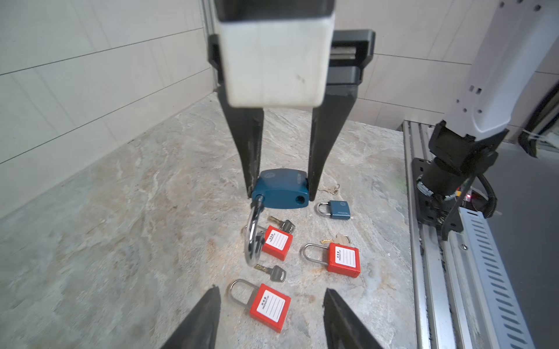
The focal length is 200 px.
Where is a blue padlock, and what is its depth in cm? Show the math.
Pixel: (338, 207)
Endpoints: (315, 208), (349, 210)
Size in pixels = √((349 − 315)² + (210 − 208)²) = 34 px
Real size ≈ 6.5 cm
Depth = focal length × real size ÷ size in pixels = 200 × 6.5 ÷ 34 = 38.2 cm
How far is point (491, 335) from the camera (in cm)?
25.3
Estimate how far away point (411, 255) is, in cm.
33.4
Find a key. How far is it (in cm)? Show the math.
Pixel: (286, 226)
Endpoints: (268, 219), (294, 228)
Size in pixels = √((294 − 268)² + (228 − 219)²) = 28 px
Real size ≈ 5.3 cm
Depth = focal length × real size ÷ size in pixels = 200 × 5.3 ÷ 28 = 37.9 cm
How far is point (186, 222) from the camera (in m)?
0.37
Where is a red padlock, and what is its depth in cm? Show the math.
Pixel: (276, 246)
Endpoints: (271, 254), (282, 231)
Size in pixels = √((282 − 271)² + (254 − 231)²) = 25 px
Real size ≈ 4.0 cm
Depth = focal length × real size ÷ size in pixels = 200 × 4.0 ÷ 25 = 32.0 cm
